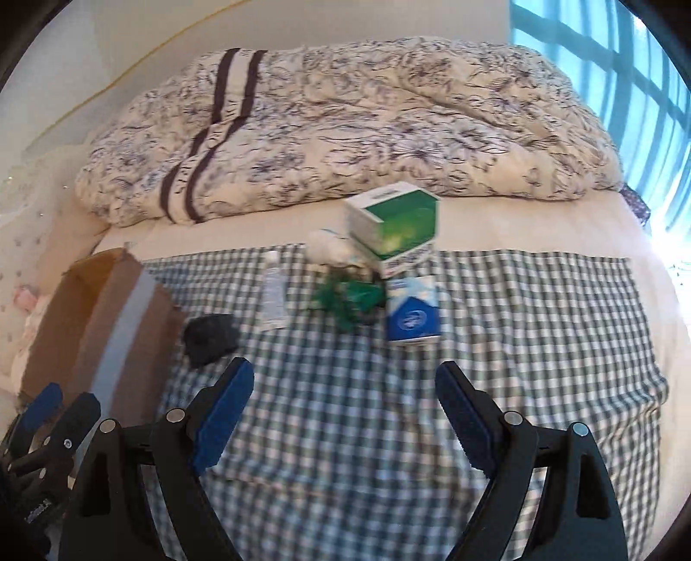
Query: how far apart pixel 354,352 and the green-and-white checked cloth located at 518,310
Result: I'd say 193 millimeters.
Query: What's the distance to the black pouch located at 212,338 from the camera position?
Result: 281 millimeters, roughly.
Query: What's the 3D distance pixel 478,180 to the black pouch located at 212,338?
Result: Just about 432 millimeters.
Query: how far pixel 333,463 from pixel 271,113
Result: roughly 770 millimeters
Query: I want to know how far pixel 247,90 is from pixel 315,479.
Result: 890 millimeters or so.
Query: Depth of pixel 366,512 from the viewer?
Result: Its depth is about 175 millimeters.
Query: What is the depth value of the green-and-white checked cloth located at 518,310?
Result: Depth: 257 millimeters.
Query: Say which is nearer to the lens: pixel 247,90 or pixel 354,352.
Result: It's pixel 354,352.
